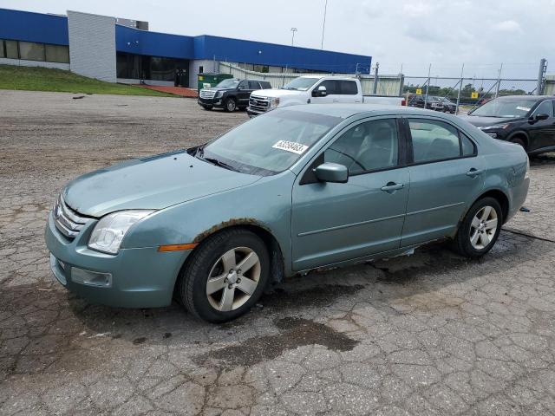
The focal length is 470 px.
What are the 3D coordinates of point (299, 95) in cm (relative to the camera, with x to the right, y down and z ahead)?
(80, -408, 1723)

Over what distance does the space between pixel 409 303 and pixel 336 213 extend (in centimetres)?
102

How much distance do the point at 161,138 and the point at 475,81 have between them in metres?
14.9

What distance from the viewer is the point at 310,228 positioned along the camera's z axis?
3711 mm

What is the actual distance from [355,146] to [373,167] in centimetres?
24

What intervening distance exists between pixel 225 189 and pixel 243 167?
504 millimetres

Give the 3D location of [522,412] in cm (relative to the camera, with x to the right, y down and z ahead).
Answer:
(140, 117, 271)

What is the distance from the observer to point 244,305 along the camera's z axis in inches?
141

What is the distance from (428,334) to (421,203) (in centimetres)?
132

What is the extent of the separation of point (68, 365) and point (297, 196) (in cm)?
191

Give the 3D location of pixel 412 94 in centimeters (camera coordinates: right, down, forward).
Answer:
(663, -556, 2334)

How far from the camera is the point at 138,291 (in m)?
3.14

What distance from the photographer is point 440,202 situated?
4.51 m

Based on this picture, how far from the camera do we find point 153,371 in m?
2.92

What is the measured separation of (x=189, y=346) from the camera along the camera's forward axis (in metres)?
3.21

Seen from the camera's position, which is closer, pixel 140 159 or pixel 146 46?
pixel 140 159

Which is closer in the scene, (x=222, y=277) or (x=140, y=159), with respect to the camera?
(x=222, y=277)

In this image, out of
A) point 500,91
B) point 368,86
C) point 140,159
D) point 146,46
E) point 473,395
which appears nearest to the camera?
point 473,395

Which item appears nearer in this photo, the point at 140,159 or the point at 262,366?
the point at 262,366

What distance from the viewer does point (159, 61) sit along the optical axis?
52.2 metres

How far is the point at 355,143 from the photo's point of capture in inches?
160

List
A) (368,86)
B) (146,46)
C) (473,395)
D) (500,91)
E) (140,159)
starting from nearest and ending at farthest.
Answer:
(473,395) < (140,159) < (500,91) < (368,86) < (146,46)

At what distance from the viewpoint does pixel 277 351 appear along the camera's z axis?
320 centimetres
